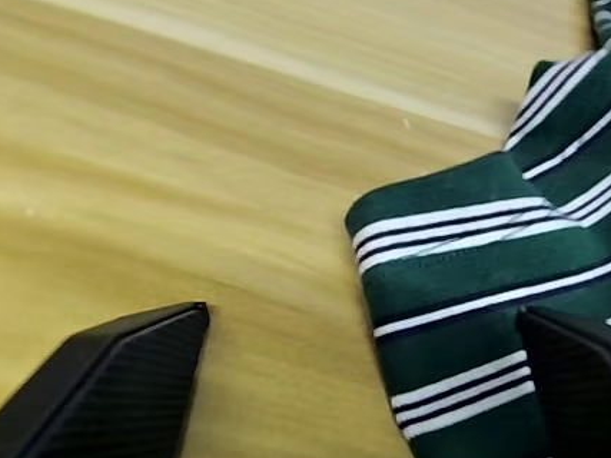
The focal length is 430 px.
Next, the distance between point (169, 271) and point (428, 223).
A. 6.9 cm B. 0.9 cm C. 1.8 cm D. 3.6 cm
A
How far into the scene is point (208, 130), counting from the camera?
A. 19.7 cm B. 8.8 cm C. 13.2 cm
C
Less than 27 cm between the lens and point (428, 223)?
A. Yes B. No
A
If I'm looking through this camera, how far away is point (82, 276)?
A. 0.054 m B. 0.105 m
B
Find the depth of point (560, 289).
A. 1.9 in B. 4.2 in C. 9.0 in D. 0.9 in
B
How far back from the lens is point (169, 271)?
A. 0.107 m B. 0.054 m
A
